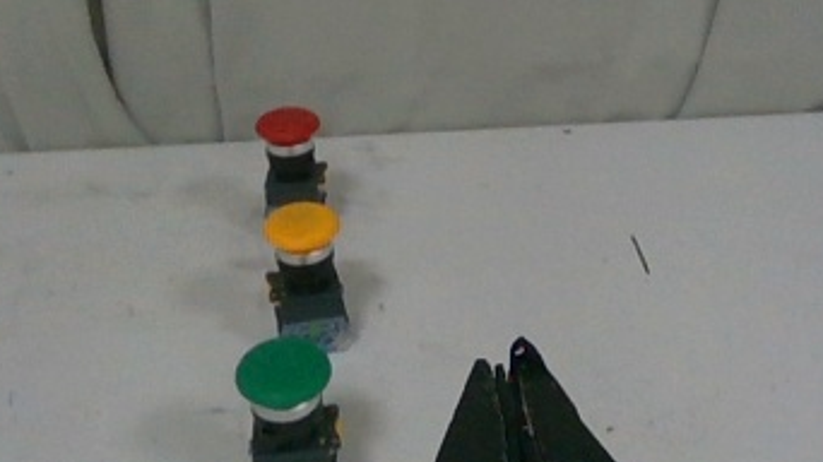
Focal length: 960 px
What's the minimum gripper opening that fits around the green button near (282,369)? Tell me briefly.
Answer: 3.6 cm, roughly.
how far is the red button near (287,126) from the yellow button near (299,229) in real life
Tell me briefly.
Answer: About 11.3 cm.
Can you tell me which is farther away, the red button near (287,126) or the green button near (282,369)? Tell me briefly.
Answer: The red button is further away.
